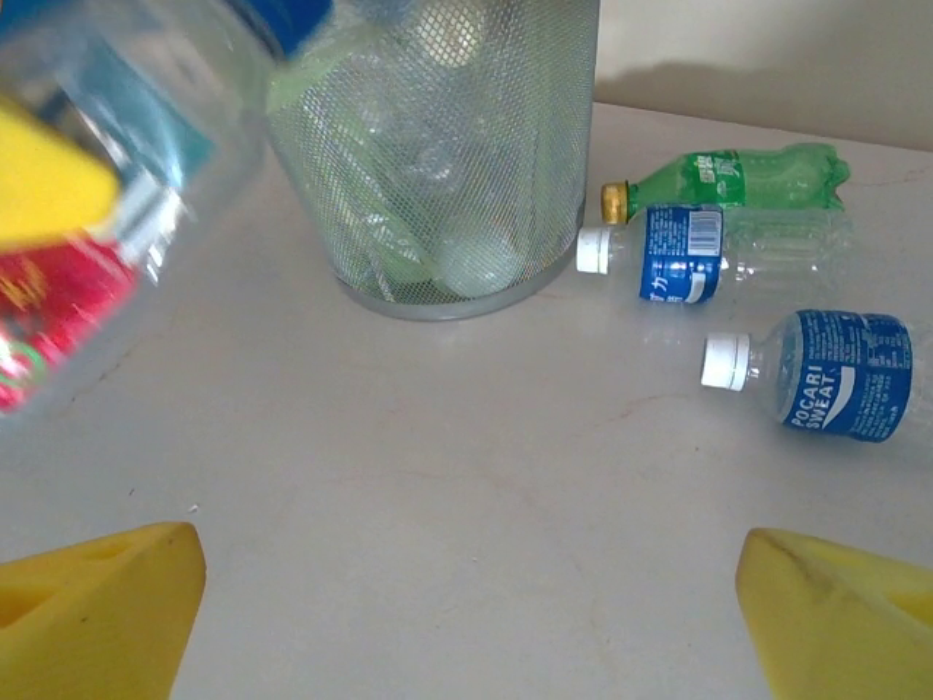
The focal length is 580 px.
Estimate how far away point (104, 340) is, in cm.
46.3
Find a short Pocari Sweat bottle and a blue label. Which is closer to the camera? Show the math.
Short Pocari Sweat bottle: pixel (837, 372), depth: about 26.9 cm
Blue label: pixel (681, 266), depth: about 34.9 cm
Depths: 26.9 < 34.9
Answer: short Pocari Sweat bottle
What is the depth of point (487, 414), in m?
0.353
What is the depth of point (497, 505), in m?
0.312
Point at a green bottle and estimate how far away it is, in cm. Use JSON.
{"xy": [798, 175], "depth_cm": 38.0}
